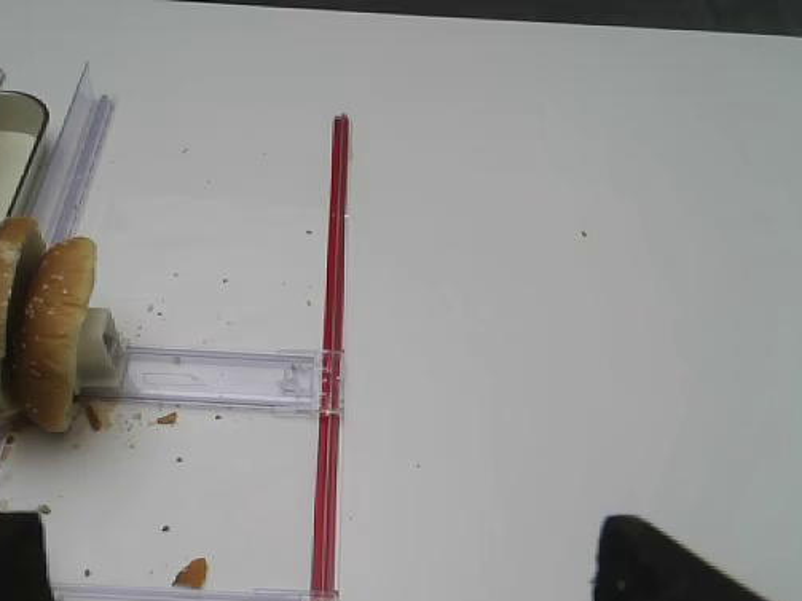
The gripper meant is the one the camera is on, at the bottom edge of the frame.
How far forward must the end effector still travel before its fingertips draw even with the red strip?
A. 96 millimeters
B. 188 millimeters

B

